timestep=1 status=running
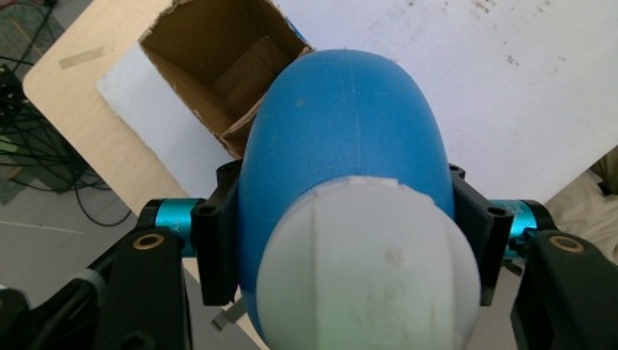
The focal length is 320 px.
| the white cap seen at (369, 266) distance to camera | 5.3 centimeters |
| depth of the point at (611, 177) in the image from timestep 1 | 52.6 centimeters |
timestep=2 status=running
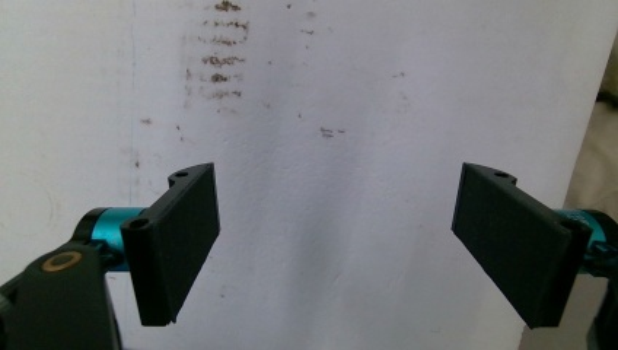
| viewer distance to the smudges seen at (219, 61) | 20.8 centimeters |
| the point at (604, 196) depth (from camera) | 30.0 centimeters |
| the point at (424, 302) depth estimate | 22.3 centimeters |
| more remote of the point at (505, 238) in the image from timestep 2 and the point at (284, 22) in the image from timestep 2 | the point at (284, 22) in the image from timestep 2 |
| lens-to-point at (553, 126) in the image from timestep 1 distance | 37.7 centimeters |
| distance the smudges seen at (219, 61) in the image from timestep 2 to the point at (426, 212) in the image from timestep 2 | 17.1 centimeters |
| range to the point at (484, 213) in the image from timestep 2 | 9.1 centimeters |
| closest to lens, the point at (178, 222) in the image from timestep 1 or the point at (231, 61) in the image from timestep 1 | the point at (178, 222) in the image from timestep 1 |
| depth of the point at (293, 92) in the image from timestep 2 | 20.7 centimeters |
